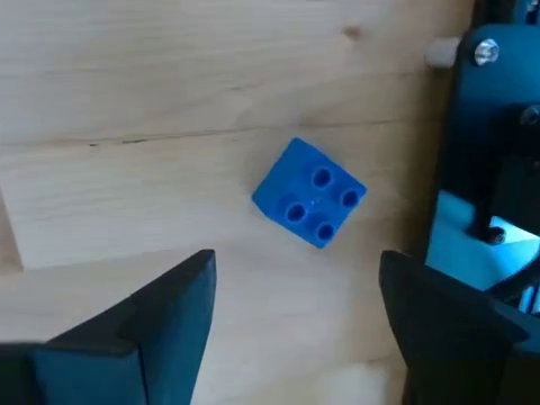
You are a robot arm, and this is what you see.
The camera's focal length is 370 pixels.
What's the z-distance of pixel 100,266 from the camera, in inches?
Roughly 5.8 in
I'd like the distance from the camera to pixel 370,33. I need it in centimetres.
Roughly 14.7 cm
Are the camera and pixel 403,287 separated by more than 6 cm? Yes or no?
Yes
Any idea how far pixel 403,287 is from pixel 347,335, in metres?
Roughly 0.126 m
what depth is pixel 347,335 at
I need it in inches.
Roughly 8.2 in
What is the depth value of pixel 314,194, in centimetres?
Roughly 14.6 cm
